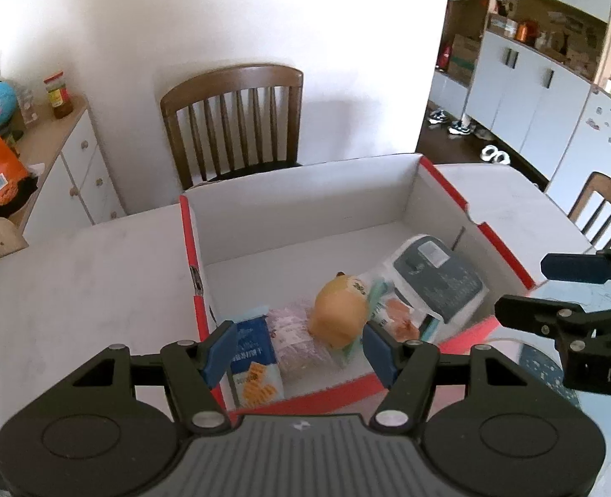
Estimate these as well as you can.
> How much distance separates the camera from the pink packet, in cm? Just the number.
25.5
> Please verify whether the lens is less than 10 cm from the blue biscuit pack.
no
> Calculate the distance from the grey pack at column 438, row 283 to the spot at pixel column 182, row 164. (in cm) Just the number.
83.6
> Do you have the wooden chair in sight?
yes
